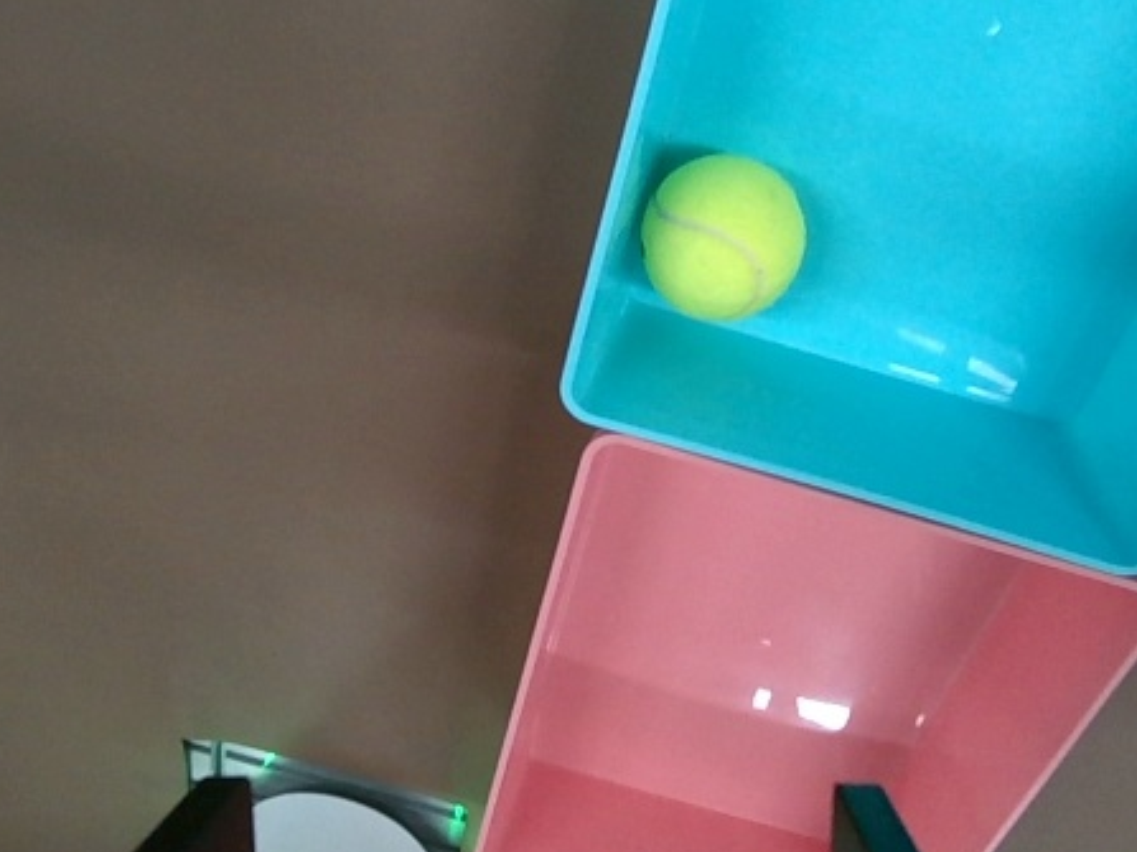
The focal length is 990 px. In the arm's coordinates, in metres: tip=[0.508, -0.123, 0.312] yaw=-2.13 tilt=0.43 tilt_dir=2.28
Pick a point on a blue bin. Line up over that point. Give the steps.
Blue bin: pixel (1082, 92)
Spot straight below the gripper: (668, 272)
Offset right in the image ≈ 0.159 m
Offset up in the image ≈ 0.061 m
Image right, in the arm's axes = (cos(yaw), sin(yaw)) = (cos(-2.13), sin(-2.13)) = (-0.531, -0.848)
Image up, in the arm's axes = (-sin(yaw), cos(yaw)) = (0.848, -0.531)
Move = offset right * image right + offset up * image up = 0.159 * (-0.531, -0.848) + 0.061 * (0.848, -0.531) = (-0.033, -0.167) m
Target = tip + move = (0.508, -0.123) + (-0.033, -0.167) = (0.475, -0.290) m
Distance to move = sqrt((-0.033)^2 + (-0.167)^2) = 0.170 m
Lined up before the move (within 0.02 m)? 0.170 >= 0.02, so no
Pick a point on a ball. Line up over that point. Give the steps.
Ball: pixel (726, 232)
Spot straight below the gripper: (668, 272)
Offset right in the image ≈ 0.022 m
Offset up in the image ≈ 0.017 m
Image right, in the arm's axes = (cos(yaw), sin(yaw)) = (cos(-2.13), sin(-2.13)) = (-0.531, -0.848)
Image up, in the arm's axes = (-sin(yaw), cos(yaw)) = (0.848, -0.531)
Move = offset right * image right + offset up * image up = 0.022 * (-0.531, -0.848) + 0.017 * (0.848, -0.531) = (0.003, -0.028) m
Target = tip + move = (0.508, -0.123) + (0.003, -0.028) = (0.511, -0.151) m
Distance to move = sqrt(0.003^2 + (-0.028)^2) = 0.028 m
Lined up before the move (within 0.02 m)? 0.028 >= 0.02, so no
